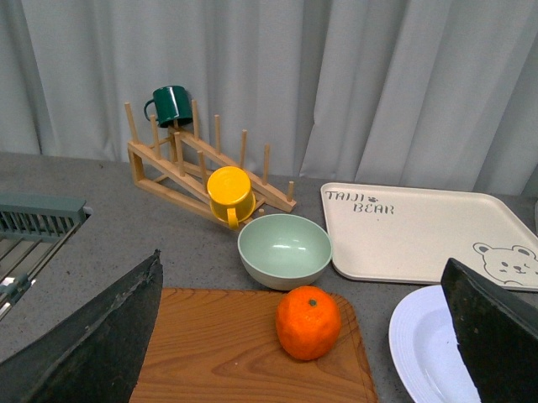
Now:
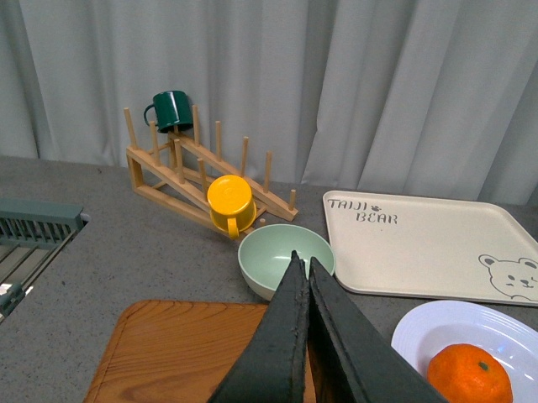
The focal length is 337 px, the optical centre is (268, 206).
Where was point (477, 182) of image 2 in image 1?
[473, 173]
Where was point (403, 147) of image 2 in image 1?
[399, 139]
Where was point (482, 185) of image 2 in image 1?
[477, 176]
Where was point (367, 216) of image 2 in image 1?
[364, 207]
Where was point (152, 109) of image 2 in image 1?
[152, 104]
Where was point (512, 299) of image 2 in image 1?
[505, 284]
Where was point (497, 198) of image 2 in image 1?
[492, 189]
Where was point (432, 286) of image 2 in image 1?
[427, 273]
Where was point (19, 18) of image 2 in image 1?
[21, 15]
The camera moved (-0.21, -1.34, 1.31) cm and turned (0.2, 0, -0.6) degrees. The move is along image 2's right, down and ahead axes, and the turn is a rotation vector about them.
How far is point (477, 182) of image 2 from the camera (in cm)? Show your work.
Same point in image 1: (473, 173)
Lens distortion: small
With the camera's turn undone = (473, 173) rotated by (-0.2, 0, 0.6) degrees = (473, 176)
Parallax in y = 176 − 182 = -6 px, too small to triangulate
Depth by eye ≈ 72.5 cm
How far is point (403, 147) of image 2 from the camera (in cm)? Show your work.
Same point in image 1: (399, 139)
Lens distortion: small
With the camera's turn undone = (399, 139) rotated by (-0.2, 0, 0.6) degrees = (400, 142)
Parallax in y = 142 − 147 = -5 px, too small to triangulate
Depth by eye ≈ 67.4 cm
